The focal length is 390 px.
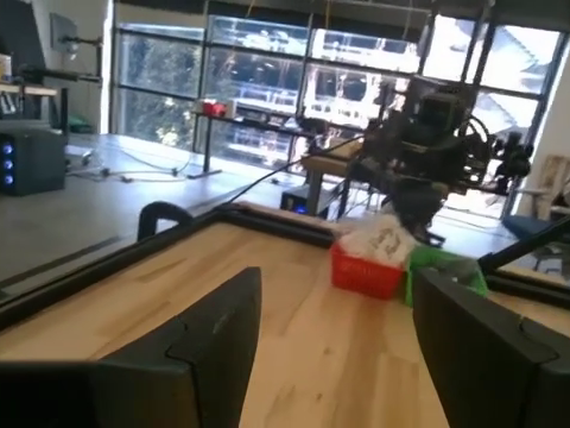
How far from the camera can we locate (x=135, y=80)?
17.494 feet

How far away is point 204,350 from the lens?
62mm

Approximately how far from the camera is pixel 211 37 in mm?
4941

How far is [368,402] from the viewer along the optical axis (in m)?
0.358

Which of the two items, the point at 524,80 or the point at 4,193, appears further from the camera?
the point at 524,80

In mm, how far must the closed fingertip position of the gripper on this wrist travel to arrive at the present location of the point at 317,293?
464

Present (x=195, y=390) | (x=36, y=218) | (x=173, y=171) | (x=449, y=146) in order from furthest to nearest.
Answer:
(x=173, y=171) > (x=36, y=218) > (x=449, y=146) > (x=195, y=390)

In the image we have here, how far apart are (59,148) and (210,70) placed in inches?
87.17

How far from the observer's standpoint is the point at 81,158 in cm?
441.2

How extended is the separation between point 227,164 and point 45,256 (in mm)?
2920

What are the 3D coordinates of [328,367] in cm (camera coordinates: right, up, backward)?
(4.6, -16.2, -40.1)

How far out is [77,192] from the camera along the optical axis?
3635 millimetres

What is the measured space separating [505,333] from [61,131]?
14.092 ft

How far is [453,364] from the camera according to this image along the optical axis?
0.081m

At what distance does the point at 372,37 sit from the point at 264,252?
4.373m

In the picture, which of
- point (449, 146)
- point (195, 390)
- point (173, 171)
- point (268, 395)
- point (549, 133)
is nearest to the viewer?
point (195, 390)

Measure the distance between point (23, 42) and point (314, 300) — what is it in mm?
4261

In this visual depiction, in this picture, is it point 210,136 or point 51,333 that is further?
point 210,136

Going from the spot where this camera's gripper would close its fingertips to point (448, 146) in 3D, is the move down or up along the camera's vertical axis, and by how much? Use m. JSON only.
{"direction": "up", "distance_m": 0.110}

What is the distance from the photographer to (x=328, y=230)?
81.4cm

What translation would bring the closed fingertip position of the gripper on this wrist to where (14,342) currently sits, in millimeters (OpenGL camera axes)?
(-270, -101, -264)

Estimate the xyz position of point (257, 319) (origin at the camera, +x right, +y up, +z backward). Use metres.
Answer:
(-0.007, -0.027, -0.098)

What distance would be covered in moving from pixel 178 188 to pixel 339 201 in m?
1.865

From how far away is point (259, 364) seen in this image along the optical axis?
391 millimetres

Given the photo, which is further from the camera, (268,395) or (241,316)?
(268,395)

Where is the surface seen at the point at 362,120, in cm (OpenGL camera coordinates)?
(93.8, 111.6, -457.3)

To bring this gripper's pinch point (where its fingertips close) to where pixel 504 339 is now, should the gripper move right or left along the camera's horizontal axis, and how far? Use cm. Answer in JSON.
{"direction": "right", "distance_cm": 2.1}
